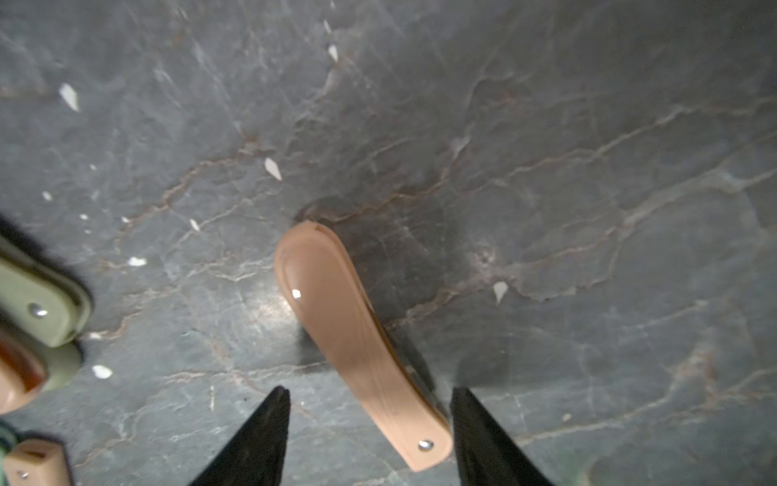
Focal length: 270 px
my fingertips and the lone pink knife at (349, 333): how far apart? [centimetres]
Approx. 2.7 centimetres
